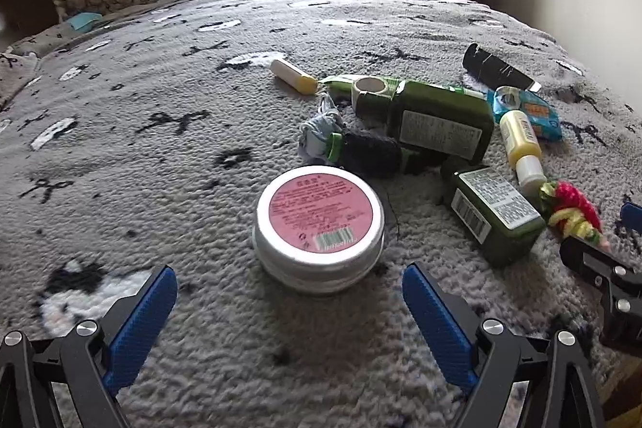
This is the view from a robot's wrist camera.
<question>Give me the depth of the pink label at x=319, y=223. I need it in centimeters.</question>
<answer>13.9 cm</answer>
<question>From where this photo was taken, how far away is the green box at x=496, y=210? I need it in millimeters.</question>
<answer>135 mm</answer>
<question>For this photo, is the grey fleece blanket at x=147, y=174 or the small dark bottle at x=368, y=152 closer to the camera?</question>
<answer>The small dark bottle</answer>
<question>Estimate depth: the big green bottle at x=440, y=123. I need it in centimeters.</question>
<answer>18.7 cm</answer>
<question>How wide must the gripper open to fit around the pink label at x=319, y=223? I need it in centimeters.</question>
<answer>5.0 cm</answer>
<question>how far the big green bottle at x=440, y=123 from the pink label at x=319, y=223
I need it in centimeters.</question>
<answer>12.0 cm</answer>
